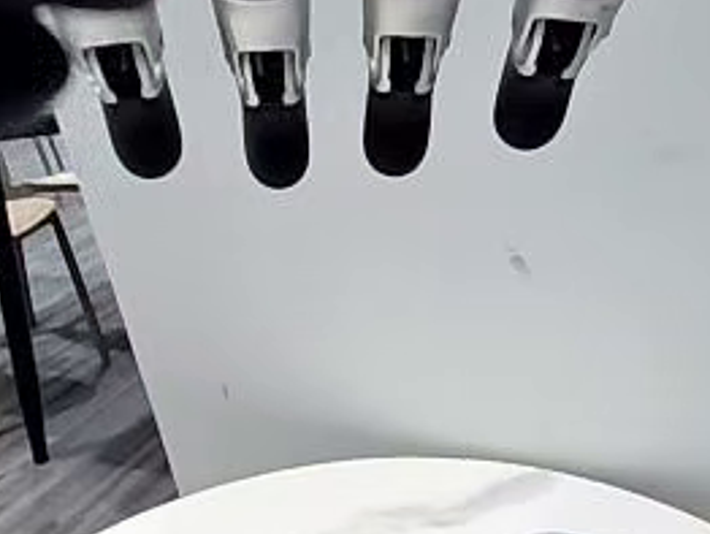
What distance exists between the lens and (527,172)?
581mm

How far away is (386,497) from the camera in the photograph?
678 millimetres

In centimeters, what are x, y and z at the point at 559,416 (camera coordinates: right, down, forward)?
(15.7, 11.6, 65.3)

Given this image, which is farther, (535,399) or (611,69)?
(535,399)

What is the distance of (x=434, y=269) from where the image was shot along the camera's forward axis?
649mm

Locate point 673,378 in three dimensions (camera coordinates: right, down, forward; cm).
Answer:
(22.0, 7.8, 59.5)

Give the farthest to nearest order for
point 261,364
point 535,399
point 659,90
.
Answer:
point 261,364 → point 535,399 → point 659,90

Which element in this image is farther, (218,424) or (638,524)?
(218,424)

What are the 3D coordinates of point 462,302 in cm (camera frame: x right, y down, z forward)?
(8.2, 2.8, 65.1)

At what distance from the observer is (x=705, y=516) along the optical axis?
62.6cm

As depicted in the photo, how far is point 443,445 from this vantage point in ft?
2.382

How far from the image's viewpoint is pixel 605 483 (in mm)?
654

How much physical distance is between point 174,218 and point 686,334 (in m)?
0.450

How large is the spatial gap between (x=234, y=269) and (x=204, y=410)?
0.207 metres

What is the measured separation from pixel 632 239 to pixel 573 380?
0.124 meters

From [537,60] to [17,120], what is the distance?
0.401ft

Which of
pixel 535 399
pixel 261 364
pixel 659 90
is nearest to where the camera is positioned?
pixel 659 90

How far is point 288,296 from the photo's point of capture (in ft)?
2.437

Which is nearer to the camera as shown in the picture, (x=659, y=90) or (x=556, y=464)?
(x=659, y=90)

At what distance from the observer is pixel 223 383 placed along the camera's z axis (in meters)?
0.848

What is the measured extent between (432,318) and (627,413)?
6.28 inches

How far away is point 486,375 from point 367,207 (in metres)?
0.166

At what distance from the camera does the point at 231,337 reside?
0.810 meters
